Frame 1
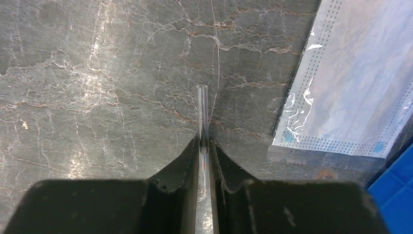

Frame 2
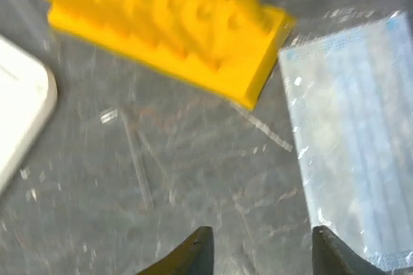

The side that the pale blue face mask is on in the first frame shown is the right.
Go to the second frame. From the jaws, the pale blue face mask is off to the right as seen in the photo.
